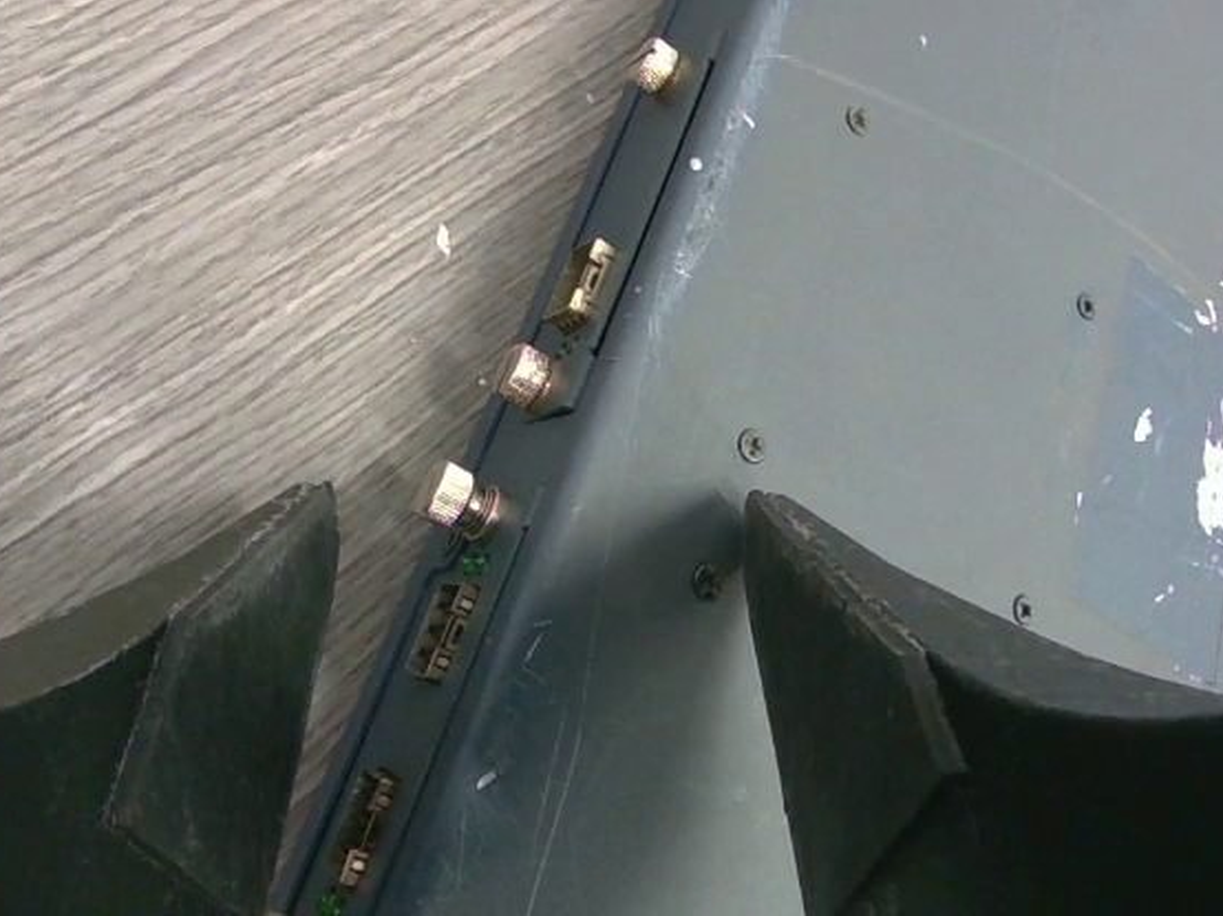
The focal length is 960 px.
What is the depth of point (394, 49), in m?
0.185
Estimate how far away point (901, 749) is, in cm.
8.2
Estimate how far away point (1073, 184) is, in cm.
20.5
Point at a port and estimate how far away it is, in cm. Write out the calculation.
Location: (451, 608)
Endpoints: (425, 679), (460, 584)
Apparent size = √((460 - 425)² + (679 - 584)²) = 101 px
Actual size ≈ 1.5 cm
Distance = focal length · actual size / apparent size = 960 · 1.5 / 101 = 14.3 cm
